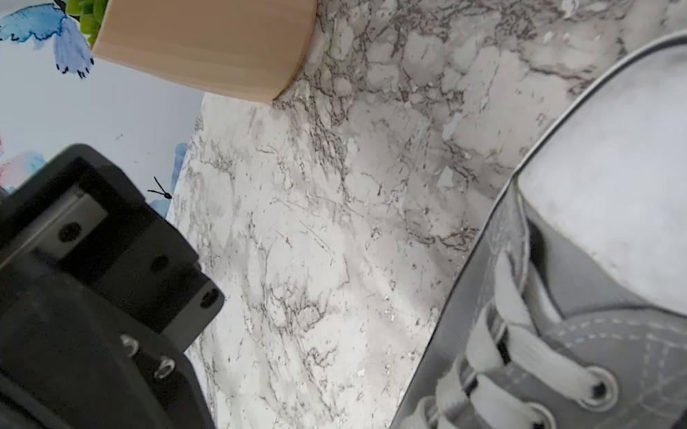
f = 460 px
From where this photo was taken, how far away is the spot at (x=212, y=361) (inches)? 15.7 in
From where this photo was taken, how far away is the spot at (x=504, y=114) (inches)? 7.6 in
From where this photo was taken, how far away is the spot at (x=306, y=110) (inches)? 13.8 in
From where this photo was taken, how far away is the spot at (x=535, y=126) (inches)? 7.0 in
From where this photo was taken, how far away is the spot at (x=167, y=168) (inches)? 26.4 in
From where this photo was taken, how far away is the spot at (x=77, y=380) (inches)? 3.7 in
